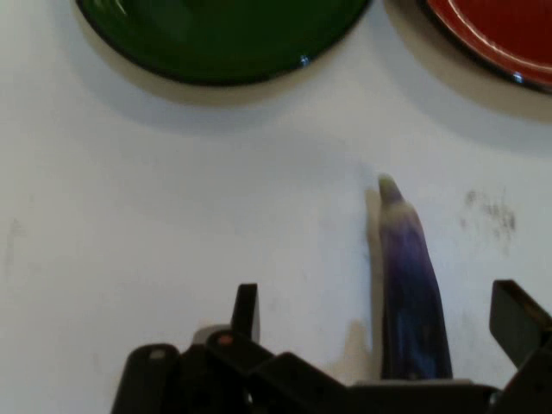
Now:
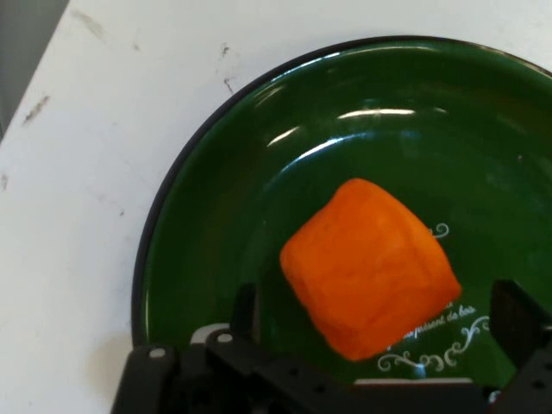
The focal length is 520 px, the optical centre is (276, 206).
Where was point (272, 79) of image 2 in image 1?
out of view
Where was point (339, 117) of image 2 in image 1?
out of view
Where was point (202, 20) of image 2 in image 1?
out of view
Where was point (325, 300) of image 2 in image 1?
out of view
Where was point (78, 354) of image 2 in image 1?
[42, 12]
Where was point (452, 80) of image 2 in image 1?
out of view
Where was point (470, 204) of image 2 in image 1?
out of view
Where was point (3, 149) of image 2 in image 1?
out of view
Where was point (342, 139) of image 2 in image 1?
out of view
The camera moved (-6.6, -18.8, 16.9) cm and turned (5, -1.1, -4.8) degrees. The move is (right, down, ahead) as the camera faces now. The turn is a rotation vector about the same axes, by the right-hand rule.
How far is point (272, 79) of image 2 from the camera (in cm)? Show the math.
In image 1: out of view, so can't triangulate
Depth by eye ≈ 22.9 cm
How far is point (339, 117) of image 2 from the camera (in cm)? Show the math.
In image 1: out of view, so can't triangulate
Depth by eye ≈ 24.7 cm
